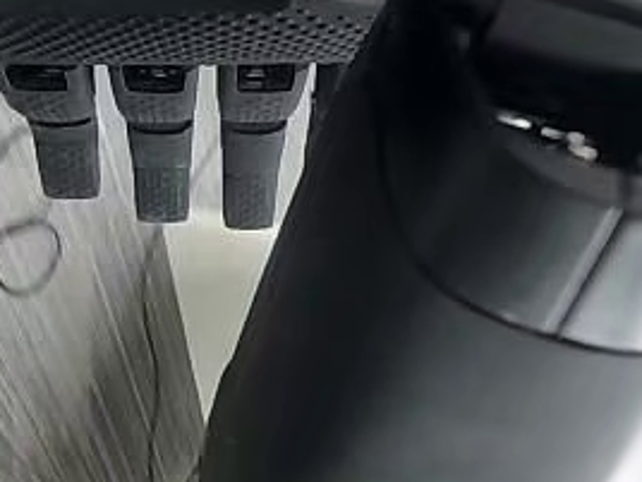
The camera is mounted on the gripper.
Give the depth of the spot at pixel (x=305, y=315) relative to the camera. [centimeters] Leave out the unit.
6.9
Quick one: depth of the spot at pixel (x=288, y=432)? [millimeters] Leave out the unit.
71
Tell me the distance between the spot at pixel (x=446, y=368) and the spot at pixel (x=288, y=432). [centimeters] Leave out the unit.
1.7
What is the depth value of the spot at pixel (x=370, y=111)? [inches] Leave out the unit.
2.4
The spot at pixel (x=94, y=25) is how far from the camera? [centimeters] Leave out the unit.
10.1
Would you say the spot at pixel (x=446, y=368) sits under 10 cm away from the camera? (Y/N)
Y
